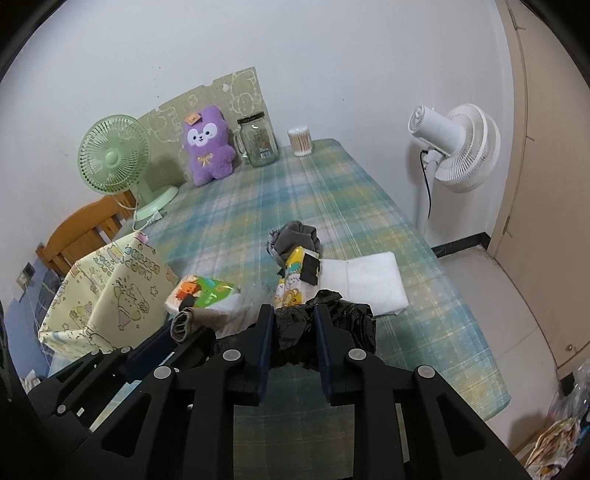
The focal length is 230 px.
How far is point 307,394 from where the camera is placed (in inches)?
6.26

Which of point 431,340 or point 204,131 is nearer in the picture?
point 431,340

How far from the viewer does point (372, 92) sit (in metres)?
0.535

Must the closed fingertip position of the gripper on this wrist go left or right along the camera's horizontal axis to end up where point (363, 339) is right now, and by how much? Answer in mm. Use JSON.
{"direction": "right", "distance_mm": 37}

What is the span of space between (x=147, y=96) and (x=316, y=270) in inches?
28.81

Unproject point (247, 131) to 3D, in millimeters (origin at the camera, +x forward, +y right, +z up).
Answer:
(507, -115, 310)

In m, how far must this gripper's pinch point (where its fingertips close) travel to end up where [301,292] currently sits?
0.050

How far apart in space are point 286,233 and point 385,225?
135 millimetres

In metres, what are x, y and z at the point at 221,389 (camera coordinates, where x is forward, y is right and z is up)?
(0.061, -0.023, -0.043)

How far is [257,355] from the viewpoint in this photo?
80 mm

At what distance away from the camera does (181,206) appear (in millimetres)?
522

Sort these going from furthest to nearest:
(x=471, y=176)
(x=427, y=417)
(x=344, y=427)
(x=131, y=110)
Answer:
(x=131, y=110) → (x=471, y=176) → (x=344, y=427) → (x=427, y=417)

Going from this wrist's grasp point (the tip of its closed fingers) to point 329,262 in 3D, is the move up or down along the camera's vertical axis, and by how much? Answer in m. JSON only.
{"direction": "up", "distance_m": 0.029}

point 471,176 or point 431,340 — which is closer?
point 431,340

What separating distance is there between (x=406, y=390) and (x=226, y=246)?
314 mm

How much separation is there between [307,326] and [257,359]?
0.043 meters

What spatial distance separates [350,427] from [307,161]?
520 millimetres

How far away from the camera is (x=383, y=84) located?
51.6 centimetres

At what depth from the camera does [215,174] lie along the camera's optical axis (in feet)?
1.876

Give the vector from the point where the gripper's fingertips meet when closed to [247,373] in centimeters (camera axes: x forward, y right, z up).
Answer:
(-5.7, -1.7, -0.6)

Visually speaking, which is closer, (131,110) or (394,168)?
(131,110)

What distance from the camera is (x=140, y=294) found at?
0.705 ft

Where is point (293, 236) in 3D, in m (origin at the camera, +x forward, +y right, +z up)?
(0.241, 0.000, 0.019)

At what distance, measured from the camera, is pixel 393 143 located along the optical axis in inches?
25.64

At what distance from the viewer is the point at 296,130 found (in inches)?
20.18

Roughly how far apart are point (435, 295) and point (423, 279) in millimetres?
23

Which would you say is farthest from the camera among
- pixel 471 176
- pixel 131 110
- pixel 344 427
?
pixel 131 110
